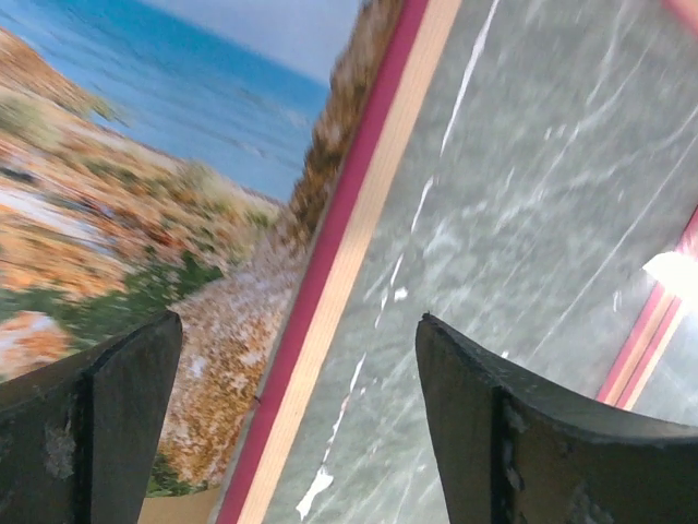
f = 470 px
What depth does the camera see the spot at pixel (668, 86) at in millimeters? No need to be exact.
308 mm.
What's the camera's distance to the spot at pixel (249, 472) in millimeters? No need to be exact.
233 mm.
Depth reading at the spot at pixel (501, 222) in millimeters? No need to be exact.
276 mm.
